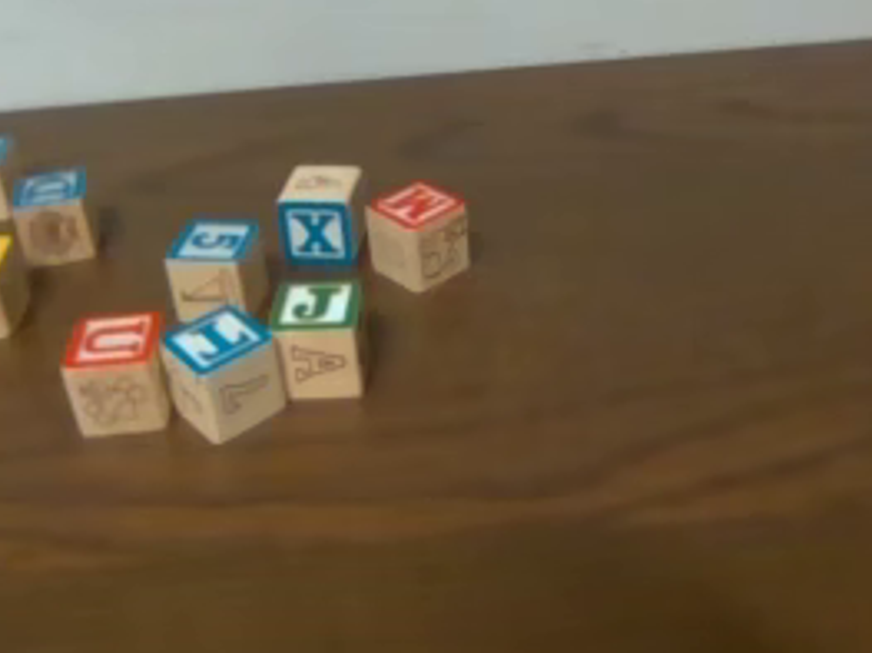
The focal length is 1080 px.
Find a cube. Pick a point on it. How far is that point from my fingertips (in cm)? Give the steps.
Where the fingertips would meet: at (418, 635), depth ≈ 9.5 cm
Cube: at (220, 349), depth ≈ 35.8 cm
Forward = object depth - fingertip depth = 35.8 - 9.5 = 26.3 cm
Right of the fingertips ≈ -6.6 cm
Down from the fingertips ≈ 0.2 cm
Total distance = sqrt(forward^2 + right^2 + down^2) = sqrt(26.3^2 + (-6.6)^2 + 0.2^2) = 27.1 cm
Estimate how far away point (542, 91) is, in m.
0.590
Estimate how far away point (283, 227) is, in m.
0.452
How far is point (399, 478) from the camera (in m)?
0.345
